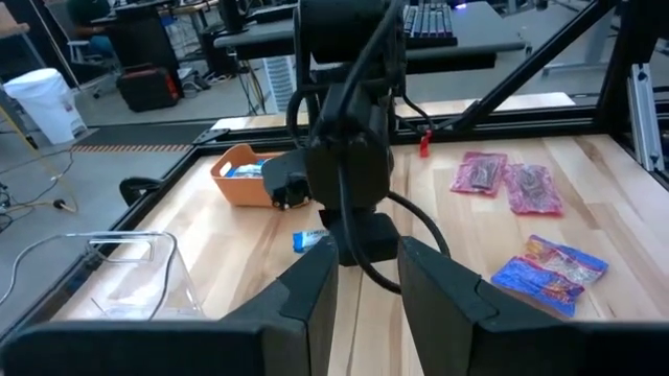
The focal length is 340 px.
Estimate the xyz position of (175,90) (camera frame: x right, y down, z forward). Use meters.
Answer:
(-1.814, -1.127, 3.761)

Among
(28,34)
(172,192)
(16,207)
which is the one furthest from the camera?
(28,34)

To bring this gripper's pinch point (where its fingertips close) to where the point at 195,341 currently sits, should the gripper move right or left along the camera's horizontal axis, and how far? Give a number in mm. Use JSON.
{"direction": "left", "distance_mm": 25}

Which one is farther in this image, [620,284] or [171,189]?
[171,189]

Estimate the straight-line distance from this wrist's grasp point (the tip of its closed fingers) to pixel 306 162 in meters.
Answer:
0.129

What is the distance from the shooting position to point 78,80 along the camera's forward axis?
4071 mm

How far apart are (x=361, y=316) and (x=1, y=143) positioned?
458.0 cm

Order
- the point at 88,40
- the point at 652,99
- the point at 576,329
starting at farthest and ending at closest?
1. the point at 88,40
2. the point at 652,99
3. the point at 576,329

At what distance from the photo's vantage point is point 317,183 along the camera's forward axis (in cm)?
23.5

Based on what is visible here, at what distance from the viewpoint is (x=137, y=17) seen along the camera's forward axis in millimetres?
3509

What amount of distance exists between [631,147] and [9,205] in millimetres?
3478

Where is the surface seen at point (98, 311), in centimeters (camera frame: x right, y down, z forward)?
(-27.7, 14.0, 38.9)

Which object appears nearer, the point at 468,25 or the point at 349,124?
the point at 349,124

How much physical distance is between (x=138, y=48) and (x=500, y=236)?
4.351 metres

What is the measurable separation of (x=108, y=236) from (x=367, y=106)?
302 millimetres

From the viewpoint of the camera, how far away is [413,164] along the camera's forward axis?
546 millimetres

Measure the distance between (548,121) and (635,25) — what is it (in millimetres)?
162

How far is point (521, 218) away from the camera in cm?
41.2

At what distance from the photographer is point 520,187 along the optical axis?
1.493 feet

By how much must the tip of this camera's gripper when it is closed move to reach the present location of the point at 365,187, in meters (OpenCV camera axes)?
(0.009, -0.022, 0.124)

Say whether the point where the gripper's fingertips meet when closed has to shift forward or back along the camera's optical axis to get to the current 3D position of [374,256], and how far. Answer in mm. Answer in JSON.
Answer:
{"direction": "forward", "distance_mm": 186}

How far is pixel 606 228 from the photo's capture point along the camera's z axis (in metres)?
0.378

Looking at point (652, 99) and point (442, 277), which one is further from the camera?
point (652, 99)

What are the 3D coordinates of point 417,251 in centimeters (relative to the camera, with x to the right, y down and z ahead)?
(2.2, 1.6, 9.2)

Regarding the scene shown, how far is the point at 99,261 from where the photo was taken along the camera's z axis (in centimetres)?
45.7

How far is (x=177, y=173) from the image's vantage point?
619 millimetres

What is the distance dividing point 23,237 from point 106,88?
2977 millimetres
